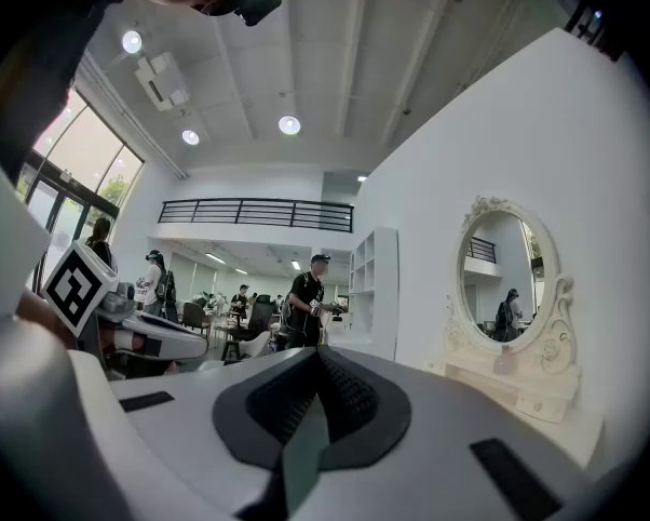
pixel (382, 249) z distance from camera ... 1.55 m
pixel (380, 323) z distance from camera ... 1.36 m
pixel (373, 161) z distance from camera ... 4.45 m
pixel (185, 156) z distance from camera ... 4.02 m
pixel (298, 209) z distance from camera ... 4.05 m
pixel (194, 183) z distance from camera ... 4.18 m
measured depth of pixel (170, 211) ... 3.78 m
